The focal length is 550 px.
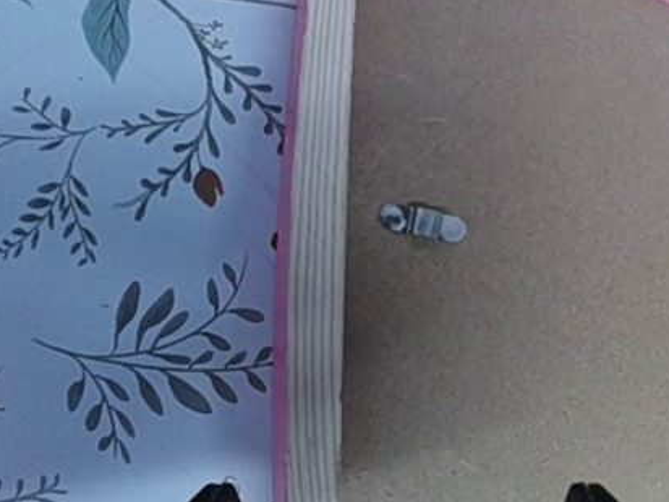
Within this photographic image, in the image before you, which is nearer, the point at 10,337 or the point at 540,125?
the point at 10,337

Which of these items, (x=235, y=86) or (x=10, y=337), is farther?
(x=235, y=86)

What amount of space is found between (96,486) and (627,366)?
0.171 metres

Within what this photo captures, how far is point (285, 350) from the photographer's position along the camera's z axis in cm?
14.6

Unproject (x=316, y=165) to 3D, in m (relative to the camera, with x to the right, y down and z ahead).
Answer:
(-0.005, -0.024, 0.155)

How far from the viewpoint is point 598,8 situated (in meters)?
0.189

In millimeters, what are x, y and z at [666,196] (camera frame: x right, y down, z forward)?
(126, -20, 184)

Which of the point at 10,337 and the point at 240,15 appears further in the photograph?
the point at 240,15

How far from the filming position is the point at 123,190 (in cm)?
14.3

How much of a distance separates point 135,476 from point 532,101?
6.63 inches

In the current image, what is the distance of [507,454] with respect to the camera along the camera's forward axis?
154mm

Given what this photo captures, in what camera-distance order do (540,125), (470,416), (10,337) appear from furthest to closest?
(540,125) → (470,416) → (10,337)

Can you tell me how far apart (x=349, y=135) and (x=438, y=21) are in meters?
0.053

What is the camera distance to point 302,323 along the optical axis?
14.6 centimetres

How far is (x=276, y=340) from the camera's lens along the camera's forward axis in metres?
0.149

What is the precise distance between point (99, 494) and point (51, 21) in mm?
135

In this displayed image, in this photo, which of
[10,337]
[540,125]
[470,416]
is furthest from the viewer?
[540,125]

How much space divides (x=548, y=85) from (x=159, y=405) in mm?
161

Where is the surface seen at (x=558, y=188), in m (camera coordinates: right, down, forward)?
(0.073, -0.021, 0.171)

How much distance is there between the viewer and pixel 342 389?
145 millimetres

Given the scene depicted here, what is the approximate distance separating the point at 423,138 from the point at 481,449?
0.311 feet

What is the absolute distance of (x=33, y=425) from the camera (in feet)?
0.421

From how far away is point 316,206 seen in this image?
0.506 feet
